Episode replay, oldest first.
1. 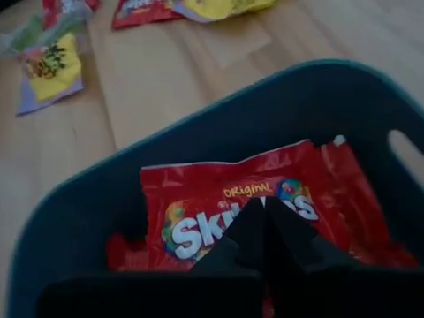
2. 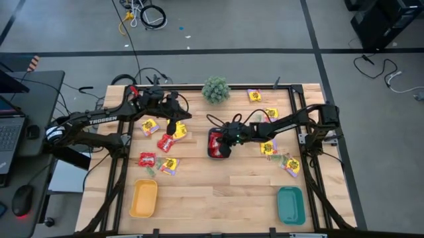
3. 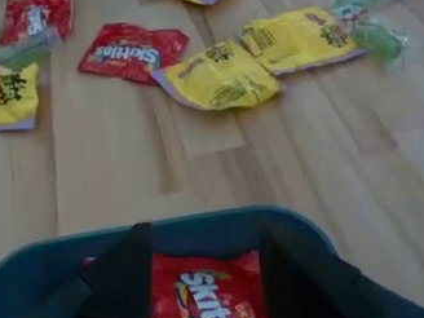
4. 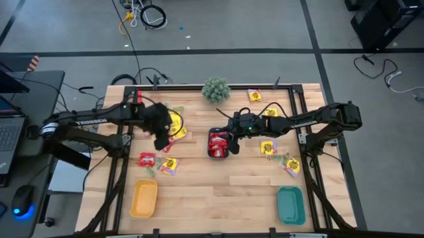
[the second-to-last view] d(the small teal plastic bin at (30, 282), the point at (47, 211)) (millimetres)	83
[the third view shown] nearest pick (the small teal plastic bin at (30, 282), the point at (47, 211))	small teal plastic bin at (30, 282)
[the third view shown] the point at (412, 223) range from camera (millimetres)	259
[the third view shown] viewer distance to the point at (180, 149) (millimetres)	297
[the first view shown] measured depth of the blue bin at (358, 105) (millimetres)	108
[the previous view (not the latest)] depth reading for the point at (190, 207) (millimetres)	266
